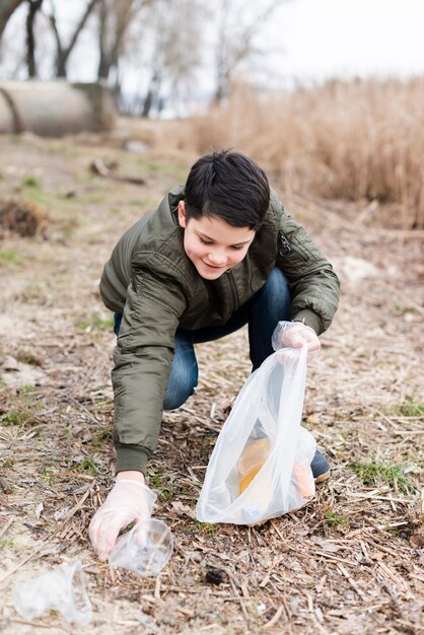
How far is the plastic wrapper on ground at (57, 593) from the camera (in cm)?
162.4
